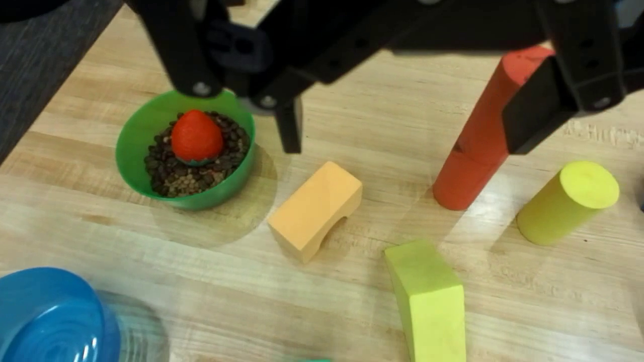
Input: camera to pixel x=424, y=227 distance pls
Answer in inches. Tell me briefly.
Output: Roughly 13.1 inches.
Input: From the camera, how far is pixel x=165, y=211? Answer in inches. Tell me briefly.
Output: Roughly 13.5 inches.
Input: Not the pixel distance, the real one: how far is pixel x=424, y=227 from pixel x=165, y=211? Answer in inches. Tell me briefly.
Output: About 9.4 inches.
